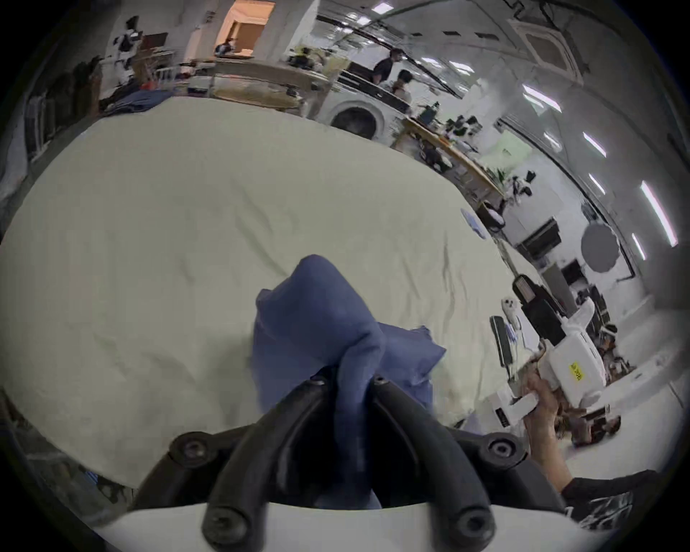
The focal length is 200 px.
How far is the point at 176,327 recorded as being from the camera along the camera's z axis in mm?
194

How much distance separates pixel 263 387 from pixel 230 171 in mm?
415

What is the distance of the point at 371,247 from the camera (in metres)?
0.430

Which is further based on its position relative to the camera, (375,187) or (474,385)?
(375,187)

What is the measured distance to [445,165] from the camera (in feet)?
12.198

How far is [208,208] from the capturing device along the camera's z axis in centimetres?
29.1

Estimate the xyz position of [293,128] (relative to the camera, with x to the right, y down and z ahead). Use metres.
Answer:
(-0.192, -0.547, 0.613)

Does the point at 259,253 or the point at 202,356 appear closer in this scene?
the point at 202,356

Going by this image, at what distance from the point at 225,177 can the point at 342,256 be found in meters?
0.294

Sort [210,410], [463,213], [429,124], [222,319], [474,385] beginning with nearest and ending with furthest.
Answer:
[210,410] < [222,319] < [474,385] < [463,213] < [429,124]

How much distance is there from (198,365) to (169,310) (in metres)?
0.081

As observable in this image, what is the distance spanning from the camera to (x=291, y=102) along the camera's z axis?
127.0cm

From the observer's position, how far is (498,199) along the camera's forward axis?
3.369 meters

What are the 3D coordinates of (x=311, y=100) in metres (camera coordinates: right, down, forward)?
(-0.273, -1.402, 1.224)

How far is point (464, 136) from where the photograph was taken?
3.157 metres

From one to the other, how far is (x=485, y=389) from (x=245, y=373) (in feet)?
1.712

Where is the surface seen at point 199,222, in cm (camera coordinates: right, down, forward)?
(-23.7, -8.8, 27.1)

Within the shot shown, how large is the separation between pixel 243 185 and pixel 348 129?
1348mm

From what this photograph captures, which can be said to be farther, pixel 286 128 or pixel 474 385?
pixel 286 128

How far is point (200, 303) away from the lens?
0.732 feet

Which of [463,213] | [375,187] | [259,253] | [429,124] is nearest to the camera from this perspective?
[259,253]

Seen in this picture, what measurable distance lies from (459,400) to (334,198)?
0.533m

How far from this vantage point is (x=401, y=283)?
1.375 feet
